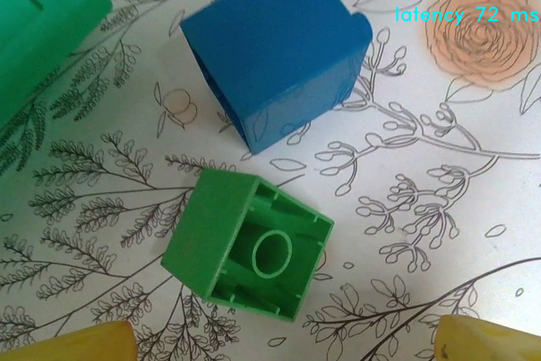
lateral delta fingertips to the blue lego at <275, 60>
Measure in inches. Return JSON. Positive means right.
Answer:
{"right_in": -0.1}
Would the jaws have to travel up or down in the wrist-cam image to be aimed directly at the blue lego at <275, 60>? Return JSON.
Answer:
{"value": "up"}
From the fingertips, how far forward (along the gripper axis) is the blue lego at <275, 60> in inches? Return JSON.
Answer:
{"value_in": 1.0}
